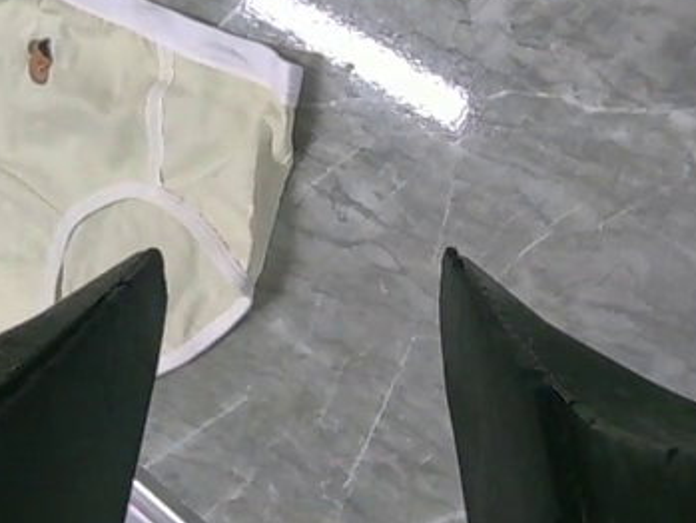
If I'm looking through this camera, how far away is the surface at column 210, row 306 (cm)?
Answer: The surface at column 210, row 306 sits about 36 cm away.
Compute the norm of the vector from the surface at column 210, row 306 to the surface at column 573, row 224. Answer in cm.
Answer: About 17 cm apart.
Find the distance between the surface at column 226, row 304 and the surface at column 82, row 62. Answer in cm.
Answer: Close to 13 cm.
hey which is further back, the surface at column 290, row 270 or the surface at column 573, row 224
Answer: That would be the surface at column 290, row 270.
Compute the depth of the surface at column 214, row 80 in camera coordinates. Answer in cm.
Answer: About 32 cm.
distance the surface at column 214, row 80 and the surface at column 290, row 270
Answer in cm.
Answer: Estimated: 9 cm.
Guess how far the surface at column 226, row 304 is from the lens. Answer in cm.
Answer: Approximately 36 cm.
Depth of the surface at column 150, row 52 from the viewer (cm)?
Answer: Maybe 33 cm.
